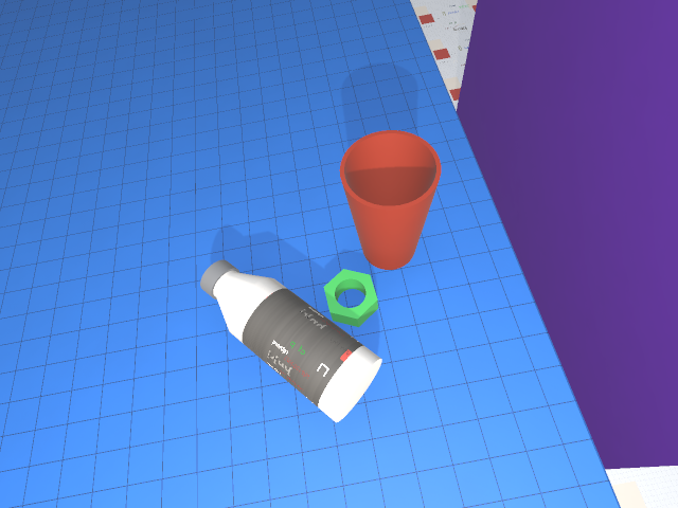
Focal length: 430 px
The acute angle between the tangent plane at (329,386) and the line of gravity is 61°.
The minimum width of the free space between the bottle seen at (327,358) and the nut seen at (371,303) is 0.7 cm.
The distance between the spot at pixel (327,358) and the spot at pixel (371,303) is 6.7 cm.
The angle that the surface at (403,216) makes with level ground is 85°.
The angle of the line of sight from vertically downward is 28°.
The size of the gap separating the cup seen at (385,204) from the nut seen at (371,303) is 1.5 cm.
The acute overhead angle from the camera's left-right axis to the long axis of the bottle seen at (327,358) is 39°.
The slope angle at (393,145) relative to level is 84°.
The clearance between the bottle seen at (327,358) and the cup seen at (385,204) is 6.4 cm.
